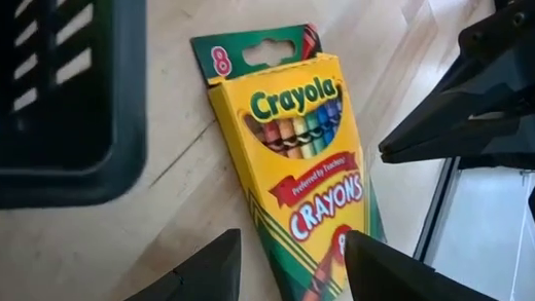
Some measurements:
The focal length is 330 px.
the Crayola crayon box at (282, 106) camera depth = 0.127m
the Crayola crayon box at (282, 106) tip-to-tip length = 0.113m
